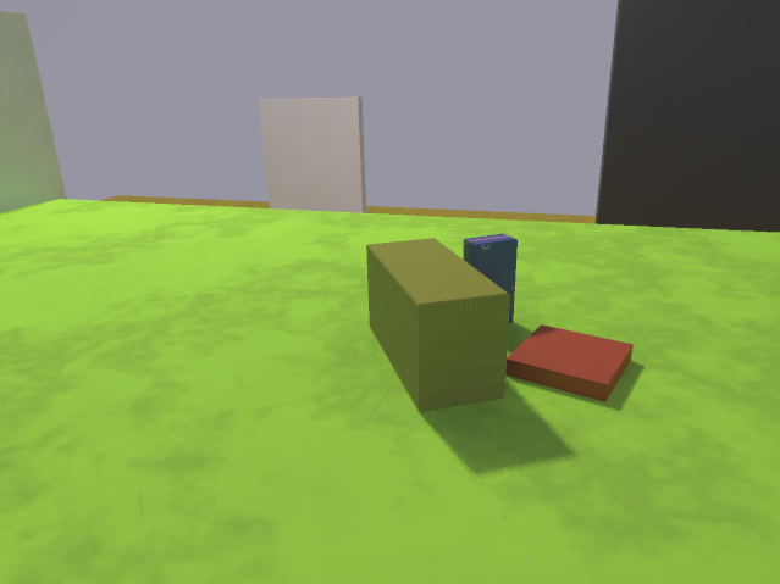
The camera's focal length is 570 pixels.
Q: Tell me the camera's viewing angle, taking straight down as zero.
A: ~70°
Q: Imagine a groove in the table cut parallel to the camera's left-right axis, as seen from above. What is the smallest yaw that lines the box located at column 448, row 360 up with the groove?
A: ~75°
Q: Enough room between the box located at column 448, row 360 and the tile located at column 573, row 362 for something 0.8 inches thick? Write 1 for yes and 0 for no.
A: 0
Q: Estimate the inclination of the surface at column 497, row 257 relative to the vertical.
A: ~0°
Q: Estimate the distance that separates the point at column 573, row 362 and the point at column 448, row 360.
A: ~2.9 inches
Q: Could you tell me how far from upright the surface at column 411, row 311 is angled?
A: ~0°
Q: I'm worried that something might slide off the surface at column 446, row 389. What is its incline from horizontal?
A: ~90°
